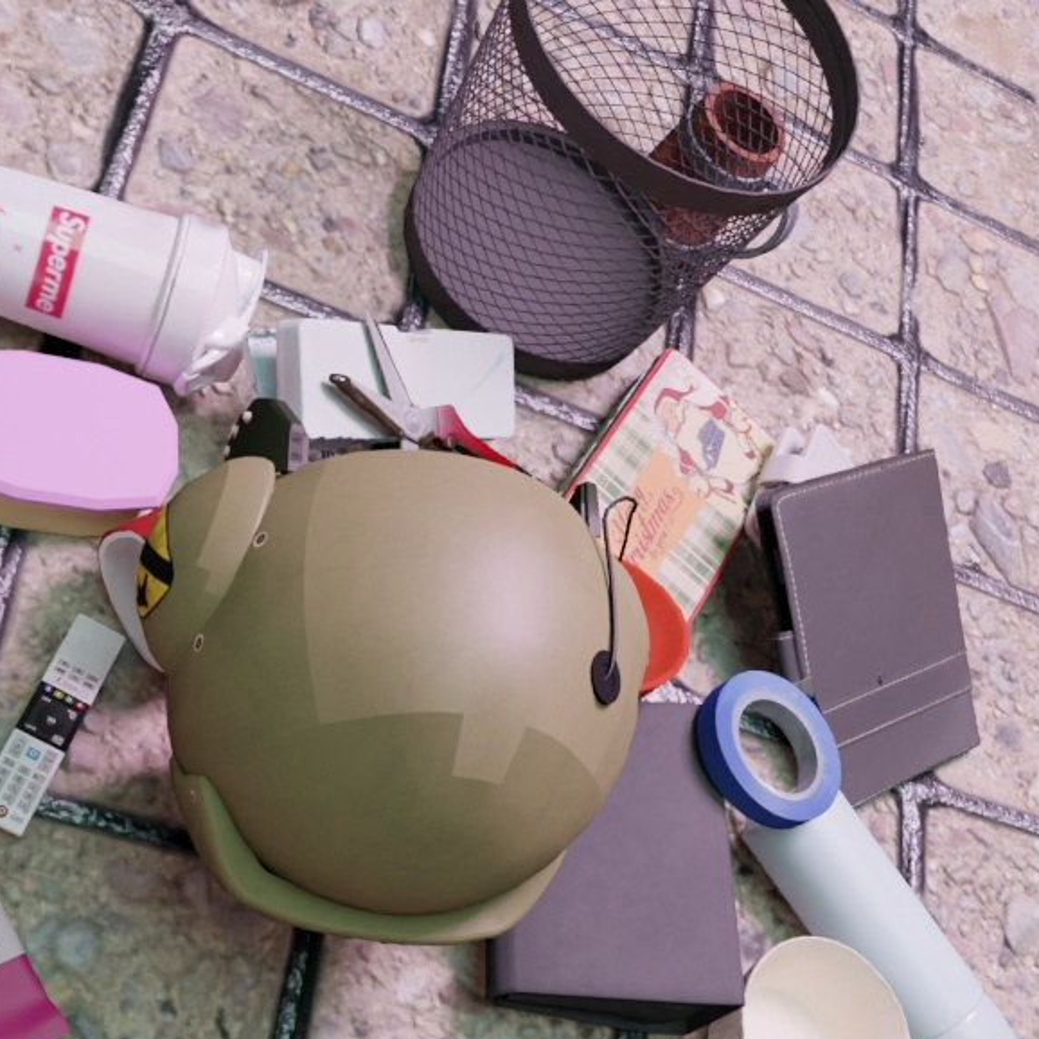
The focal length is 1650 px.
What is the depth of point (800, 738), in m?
0.942
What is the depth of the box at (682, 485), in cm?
106.1
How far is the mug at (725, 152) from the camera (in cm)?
115.8
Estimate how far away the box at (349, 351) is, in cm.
96.3
